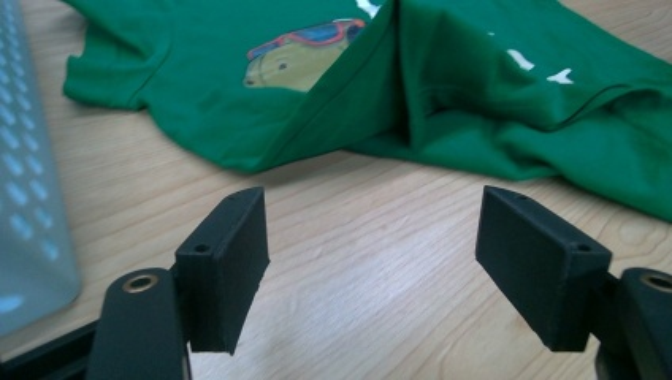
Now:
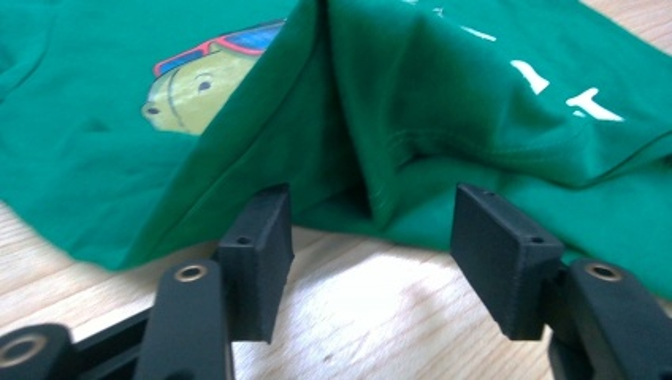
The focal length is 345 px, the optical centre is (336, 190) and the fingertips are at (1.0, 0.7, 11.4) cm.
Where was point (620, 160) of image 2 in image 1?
[576, 109]
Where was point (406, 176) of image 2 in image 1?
[431, 121]
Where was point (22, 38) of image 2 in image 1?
[155, 35]
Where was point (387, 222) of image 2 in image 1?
[419, 149]
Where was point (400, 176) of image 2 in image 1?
[427, 121]
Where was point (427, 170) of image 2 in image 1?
[443, 117]
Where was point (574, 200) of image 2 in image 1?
[546, 138]
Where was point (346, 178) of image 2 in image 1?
[390, 119]
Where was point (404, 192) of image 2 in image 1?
[430, 130]
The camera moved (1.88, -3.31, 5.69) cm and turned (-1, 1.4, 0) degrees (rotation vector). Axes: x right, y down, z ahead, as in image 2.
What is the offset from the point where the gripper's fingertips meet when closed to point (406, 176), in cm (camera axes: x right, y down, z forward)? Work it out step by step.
Same point in image 1: (431, 121)
Lens distortion: small
Corrected for the turn = (431, 121) rotated by (1, -1.4, 0) degrees = (422, 115)
Parallax in y = 115 - 176 = -61 px
Pixels from centre = 115 - 190 = -75 px
Depth = (focal length × move down - pixels from centre × move ahead) / parallax = (345 × (-3.31) - (-75) × 5.69) / (-61) = (-1141.95 - (-426.75)) / (-61) = -715.2 / (-61) = 11.7 cm
Right of the camera = (x - centre x) × depth / focal length = (406 - 336) × 11.7 / 345 = 2.4 cm
Down from the camera = (y - centre y) × depth / focal length = (176 - 190) × 11.7 / 345 = -0.5 cm
Offset = (right, down, depth) - fingertips = (2.4, -0.5, 11.7) - (1.0, 0.7, 11.4) = (1.4, -1.2, 0.3) cm
Between the fingers? maybe
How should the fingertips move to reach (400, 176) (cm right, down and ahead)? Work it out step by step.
Same point in image 1: (427, 121)
Lens distortion: small
Corrected for the turn = (427, 121) rotated by (1, -1.4, 0) degrees = (418, 115)
Parallax in y = 115 - 176 = -61 px
Pixels from centre = 115 - 190 = -75 px
Depth = (focal length × move down - pixels from centre × move ahead) / parallax = (345 × (-3.31) - (-75) × 5.69) / (-61) = (-1141.95 - (-426.75)) / (-61) = -715.2 / (-61) = 11.7 cm
Right of the camera = (x - centre x) × depth / focal length = (400 - 336) × 11.7 / 345 = 2.2 cm
Down from the camera = (y - centre y) × depth / focal length = (176 - 190) × 11.7 / 345 = -0.5 cm
Offset = (right, down, depth) - fingertips = (2.2, -0.5, 11.7) - (1.0, 0.7, 11.4) = (1.2, -1.2, 0.3) cm
Between the fingers? maybe
